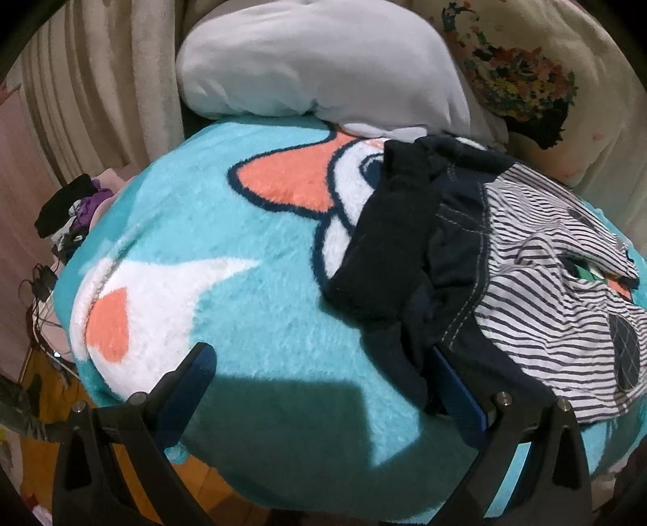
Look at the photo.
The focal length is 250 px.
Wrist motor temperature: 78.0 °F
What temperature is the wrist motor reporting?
The wrist motor is reporting 78.0 °F.
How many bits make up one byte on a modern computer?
Eight bits
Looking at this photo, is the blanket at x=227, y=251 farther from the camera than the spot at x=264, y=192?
No
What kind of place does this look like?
A bedroom or living area
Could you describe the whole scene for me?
A fluffy turquoise blanket with white and orange shapes is spread out, with dark and striped clothing lying on its right side. Pale pillows sit behind it, one with a colorful printed design, and more clothes are piled off to the left. Two dark gripper parts reach in from the bottom, and a wooden floor shows at the lower left.
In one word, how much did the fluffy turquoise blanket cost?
Unknown
